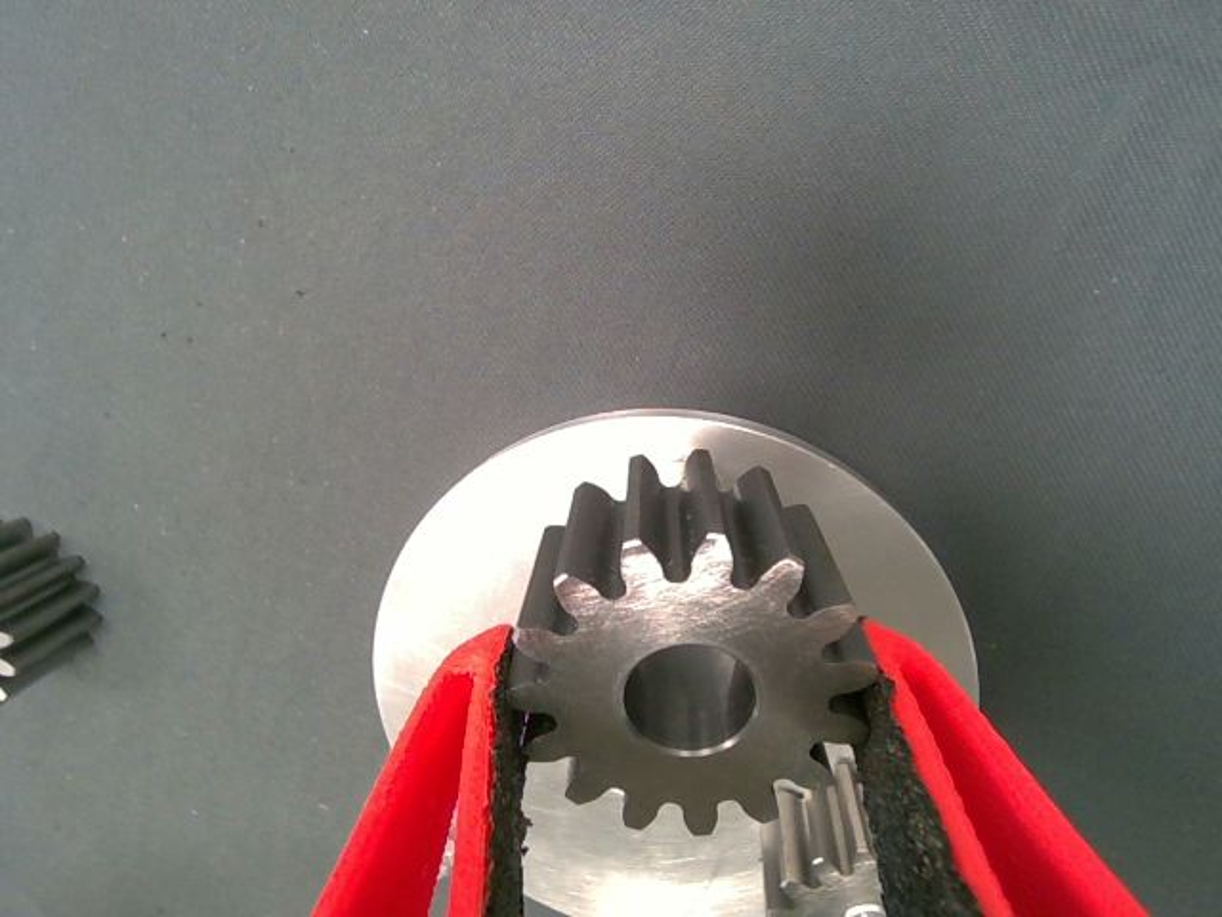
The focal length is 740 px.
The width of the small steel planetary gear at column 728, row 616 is 3.8 cm.
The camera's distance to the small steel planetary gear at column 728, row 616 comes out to 7.7 cm.
